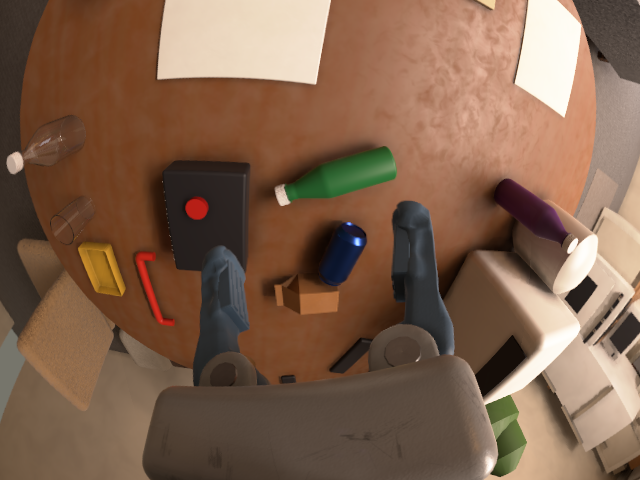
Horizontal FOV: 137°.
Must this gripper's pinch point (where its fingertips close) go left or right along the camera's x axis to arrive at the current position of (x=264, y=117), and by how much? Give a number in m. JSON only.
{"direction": "left", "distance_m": 0.085}

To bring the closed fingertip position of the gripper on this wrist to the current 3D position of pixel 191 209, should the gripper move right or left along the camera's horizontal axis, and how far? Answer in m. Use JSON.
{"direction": "left", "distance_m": 0.199}

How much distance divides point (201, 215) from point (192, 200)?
0.029 meters

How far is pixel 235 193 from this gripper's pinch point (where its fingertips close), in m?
0.310

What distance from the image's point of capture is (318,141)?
0.427 meters

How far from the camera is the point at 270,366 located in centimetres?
78.8

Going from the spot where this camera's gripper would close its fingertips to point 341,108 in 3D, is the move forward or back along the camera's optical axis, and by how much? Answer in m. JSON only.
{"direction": "forward", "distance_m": 0.276}

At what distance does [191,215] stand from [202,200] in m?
0.032

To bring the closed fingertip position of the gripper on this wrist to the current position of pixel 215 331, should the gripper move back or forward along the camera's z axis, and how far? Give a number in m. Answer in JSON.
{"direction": "back", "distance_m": 0.039}

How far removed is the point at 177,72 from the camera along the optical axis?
320 mm

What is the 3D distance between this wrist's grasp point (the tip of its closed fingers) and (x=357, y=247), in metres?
0.363

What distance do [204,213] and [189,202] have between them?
30 millimetres

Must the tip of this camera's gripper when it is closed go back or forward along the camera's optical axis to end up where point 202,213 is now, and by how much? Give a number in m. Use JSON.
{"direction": "forward", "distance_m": 0.273}

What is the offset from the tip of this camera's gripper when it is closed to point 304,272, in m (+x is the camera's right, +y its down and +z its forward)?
(-0.030, 0.070, 0.458)

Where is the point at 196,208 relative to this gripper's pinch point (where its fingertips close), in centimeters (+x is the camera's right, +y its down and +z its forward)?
(-19.1, -5.0, 26.6)

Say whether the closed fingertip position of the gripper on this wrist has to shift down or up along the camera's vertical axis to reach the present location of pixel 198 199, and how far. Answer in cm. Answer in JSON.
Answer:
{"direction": "up", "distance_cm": 6.4}

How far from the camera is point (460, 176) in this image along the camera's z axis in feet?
1.621

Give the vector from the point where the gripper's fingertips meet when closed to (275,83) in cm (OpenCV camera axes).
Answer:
(-6.6, -24.3, 24.1)

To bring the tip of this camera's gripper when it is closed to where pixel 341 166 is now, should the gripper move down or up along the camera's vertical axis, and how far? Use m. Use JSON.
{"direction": "up", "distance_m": 0.116}

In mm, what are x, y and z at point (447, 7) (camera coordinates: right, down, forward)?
(220, -401, 301)
